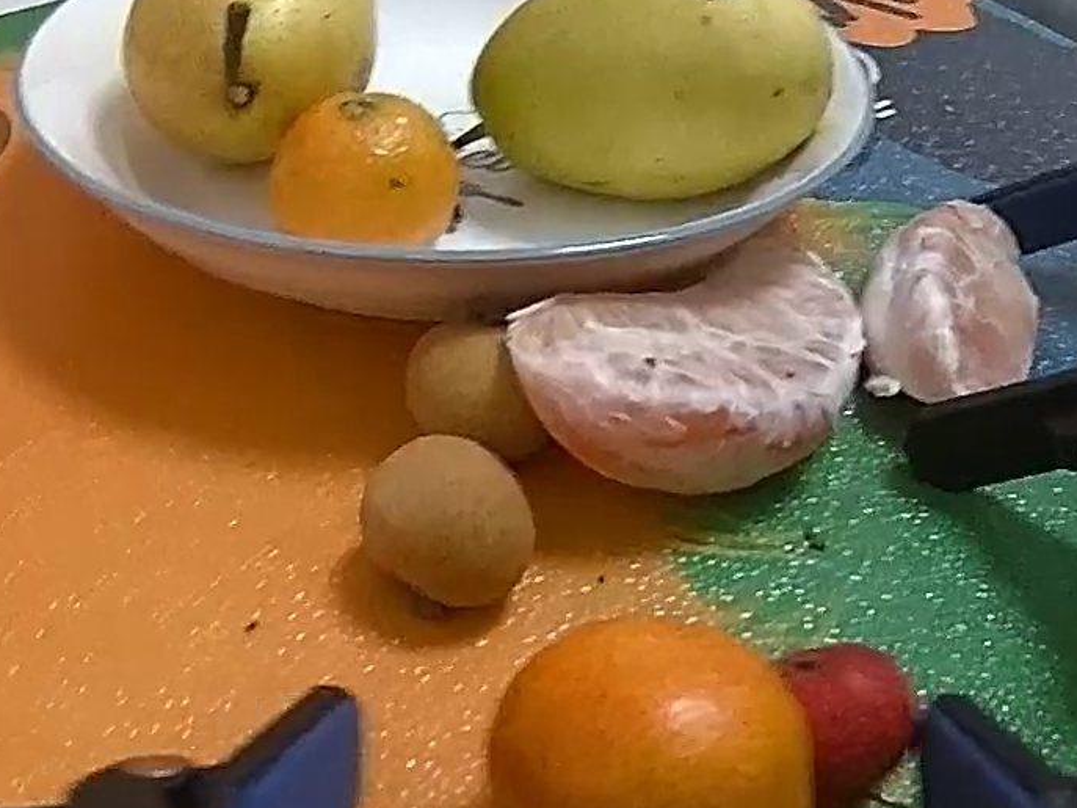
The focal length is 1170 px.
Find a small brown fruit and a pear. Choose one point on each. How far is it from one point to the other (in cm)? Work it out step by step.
Small brown fruit: pixel (442, 513), depth ≈ 17.5 cm
Pear: pixel (251, 18), depth ≈ 22.1 cm
Gap across the image ≈ 11.1 cm
Depth gap = 22.1 - 17.5 = 4.6 cm
Total distance = √(gap across the image² + depth gap²) = √(11.1² + 4.6²) = 12.0 cm
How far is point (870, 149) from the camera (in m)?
0.336
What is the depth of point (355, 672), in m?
0.173
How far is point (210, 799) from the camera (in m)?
0.102
